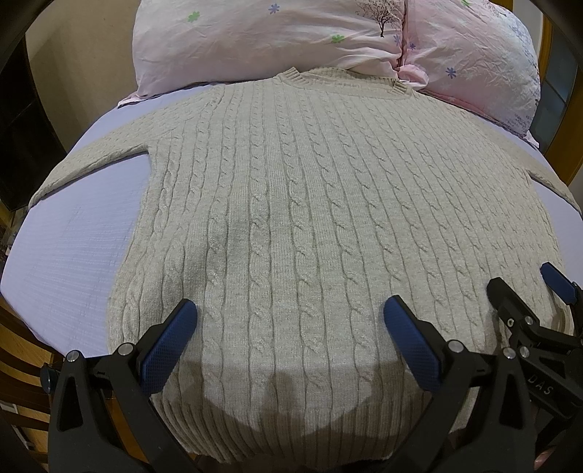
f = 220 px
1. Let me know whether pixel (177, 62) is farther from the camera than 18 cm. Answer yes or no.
yes
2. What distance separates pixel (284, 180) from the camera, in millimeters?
147
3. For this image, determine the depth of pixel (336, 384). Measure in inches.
3.2
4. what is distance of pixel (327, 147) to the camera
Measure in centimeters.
16.9
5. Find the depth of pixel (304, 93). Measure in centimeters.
23.8
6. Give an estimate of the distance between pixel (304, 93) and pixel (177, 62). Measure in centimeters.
26.4
